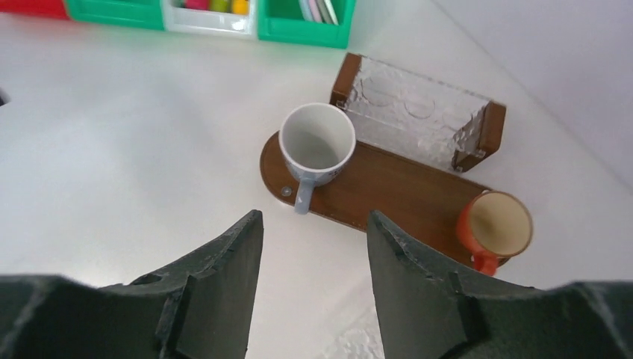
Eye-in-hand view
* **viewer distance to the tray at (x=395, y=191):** 36.9 cm
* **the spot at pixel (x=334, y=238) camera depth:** 37.4 cm
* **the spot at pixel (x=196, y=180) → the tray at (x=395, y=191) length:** 23.6 cm
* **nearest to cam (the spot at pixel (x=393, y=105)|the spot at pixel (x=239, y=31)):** The spot at pixel (x=393, y=105)
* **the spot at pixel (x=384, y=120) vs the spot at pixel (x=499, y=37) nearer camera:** The spot at pixel (x=384, y=120)
